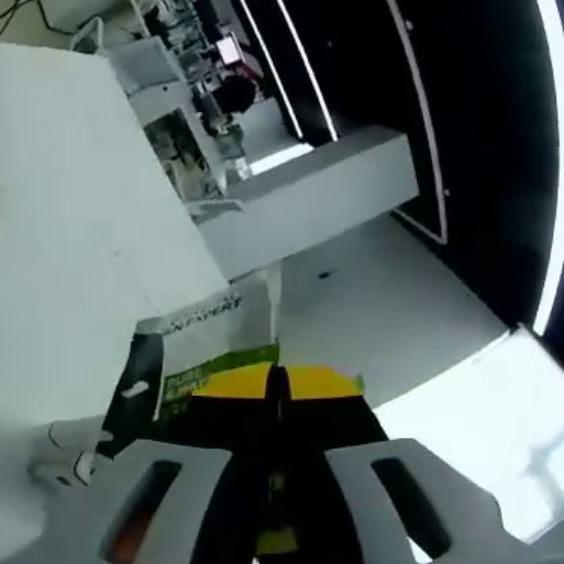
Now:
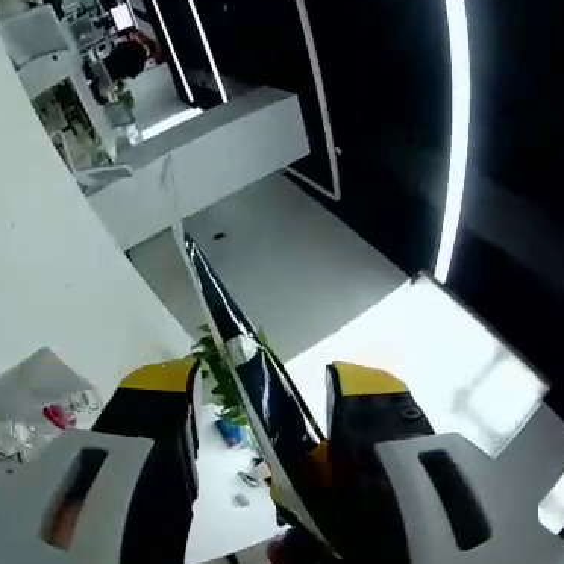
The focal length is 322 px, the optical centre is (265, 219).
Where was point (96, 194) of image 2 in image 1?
[205, 223]
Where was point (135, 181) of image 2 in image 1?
[244, 214]
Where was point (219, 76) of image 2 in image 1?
[328, 113]
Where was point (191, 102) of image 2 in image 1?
[300, 138]
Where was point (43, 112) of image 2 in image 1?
[154, 141]
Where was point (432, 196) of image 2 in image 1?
[537, 244]
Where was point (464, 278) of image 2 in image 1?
[562, 332]
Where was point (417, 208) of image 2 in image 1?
[523, 257]
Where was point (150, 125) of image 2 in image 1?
[260, 159]
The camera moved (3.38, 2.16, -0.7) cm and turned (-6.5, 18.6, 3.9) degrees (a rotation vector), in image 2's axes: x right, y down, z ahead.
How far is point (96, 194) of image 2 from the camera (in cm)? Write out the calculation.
Match in image 1: (205, 223)
Lens distortion: too large to triangulate
Depth by eye ≈ 299.3 cm
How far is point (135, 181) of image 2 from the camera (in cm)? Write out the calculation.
Match in image 1: (244, 214)
Lens distortion: too large to triangulate
Depth by eye ≈ 314.1 cm
